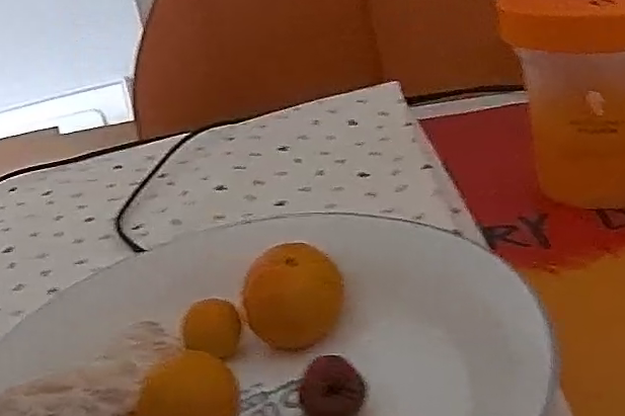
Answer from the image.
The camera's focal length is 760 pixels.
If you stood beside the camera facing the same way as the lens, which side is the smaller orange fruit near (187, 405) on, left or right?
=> left
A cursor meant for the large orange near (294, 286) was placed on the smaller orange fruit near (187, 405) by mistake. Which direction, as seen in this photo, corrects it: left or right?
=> right
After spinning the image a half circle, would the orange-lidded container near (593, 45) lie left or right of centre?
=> left
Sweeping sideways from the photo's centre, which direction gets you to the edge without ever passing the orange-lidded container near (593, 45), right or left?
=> left
